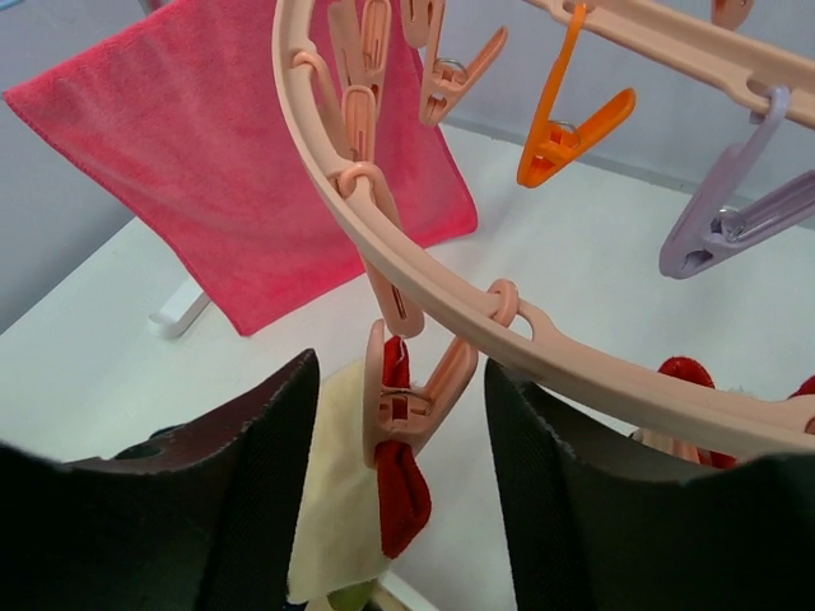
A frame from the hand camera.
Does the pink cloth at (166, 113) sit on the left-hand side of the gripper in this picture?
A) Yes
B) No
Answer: A
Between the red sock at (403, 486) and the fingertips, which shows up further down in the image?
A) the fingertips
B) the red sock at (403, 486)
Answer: B
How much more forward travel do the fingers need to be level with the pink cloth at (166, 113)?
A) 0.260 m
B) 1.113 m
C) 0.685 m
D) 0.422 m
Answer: A
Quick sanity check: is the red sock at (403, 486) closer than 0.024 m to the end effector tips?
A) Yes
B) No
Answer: B
